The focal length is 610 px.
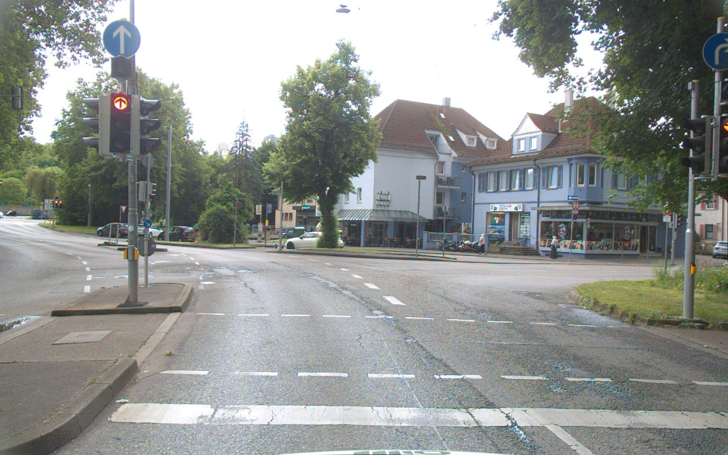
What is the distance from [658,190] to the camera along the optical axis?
14.2m

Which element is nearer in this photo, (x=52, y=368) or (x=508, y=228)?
(x=52, y=368)

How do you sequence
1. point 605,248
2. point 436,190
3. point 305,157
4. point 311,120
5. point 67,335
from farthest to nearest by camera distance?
point 436,190 > point 605,248 > point 305,157 > point 311,120 > point 67,335

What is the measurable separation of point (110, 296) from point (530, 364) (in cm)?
843

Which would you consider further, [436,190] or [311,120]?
[436,190]

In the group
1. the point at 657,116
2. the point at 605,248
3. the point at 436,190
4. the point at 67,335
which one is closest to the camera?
the point at 67,335

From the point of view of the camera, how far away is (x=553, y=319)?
11.0m

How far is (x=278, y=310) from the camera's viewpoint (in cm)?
1067

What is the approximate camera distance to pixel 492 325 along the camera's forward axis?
32.5 feet

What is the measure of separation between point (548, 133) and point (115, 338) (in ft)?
147

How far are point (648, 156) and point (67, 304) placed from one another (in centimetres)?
1288

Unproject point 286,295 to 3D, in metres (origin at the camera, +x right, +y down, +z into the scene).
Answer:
(-1.80, 1.47, 13.25)

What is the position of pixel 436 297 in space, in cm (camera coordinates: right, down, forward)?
(151, 158, 1387)

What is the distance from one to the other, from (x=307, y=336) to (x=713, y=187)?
10346 mm

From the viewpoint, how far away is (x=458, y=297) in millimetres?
13964

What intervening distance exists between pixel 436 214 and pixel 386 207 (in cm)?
505

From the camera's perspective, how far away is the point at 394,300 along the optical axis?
12.8 metres

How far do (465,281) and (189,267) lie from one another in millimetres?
9397

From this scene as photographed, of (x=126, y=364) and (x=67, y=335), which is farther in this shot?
(x=67, y=335)

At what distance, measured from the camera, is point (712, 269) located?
63.3 ft

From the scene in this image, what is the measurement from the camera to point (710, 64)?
1011 cm

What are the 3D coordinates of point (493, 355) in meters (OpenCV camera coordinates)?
(1.50, 1.52, 7.42)

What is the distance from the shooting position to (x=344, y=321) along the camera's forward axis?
9.76 metres
